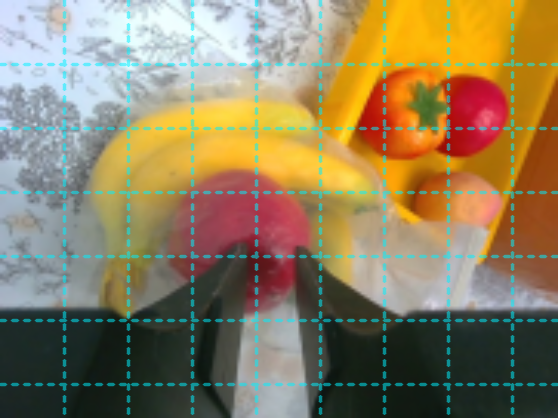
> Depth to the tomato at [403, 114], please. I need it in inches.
10.9 inches
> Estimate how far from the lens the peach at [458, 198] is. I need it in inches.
13.1 inches
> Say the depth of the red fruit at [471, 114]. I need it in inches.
12.4 inches
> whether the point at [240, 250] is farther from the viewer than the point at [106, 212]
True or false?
false
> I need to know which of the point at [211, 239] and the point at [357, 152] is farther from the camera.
the point at [357, 152]
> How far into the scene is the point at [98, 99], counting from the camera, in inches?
8.9 inches
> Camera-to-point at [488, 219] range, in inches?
13.3 inches
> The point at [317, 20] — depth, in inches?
11.6 inches
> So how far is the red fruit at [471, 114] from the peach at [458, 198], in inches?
3.1 inches
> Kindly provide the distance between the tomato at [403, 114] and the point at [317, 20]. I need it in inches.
4.4 inches
